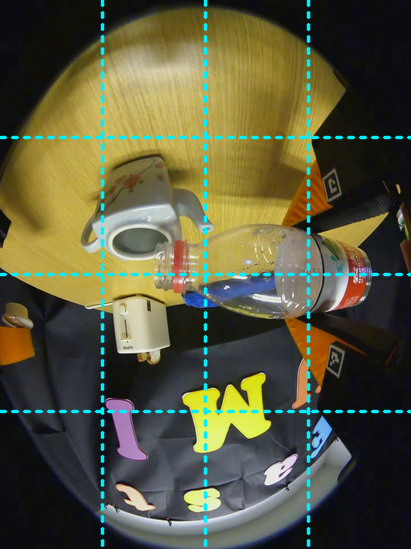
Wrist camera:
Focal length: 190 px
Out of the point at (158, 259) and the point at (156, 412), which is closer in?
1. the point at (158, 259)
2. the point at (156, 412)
1.
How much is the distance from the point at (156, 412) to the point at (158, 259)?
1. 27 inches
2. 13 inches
1.
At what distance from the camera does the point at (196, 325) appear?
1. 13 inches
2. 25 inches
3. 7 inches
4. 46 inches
2.
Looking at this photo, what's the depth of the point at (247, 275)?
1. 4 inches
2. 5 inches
1.
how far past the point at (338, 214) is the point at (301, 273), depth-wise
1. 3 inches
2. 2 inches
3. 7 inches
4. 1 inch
4.
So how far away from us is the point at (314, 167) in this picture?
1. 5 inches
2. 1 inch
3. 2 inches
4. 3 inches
4.
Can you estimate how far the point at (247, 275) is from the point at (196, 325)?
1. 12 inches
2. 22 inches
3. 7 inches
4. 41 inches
2.
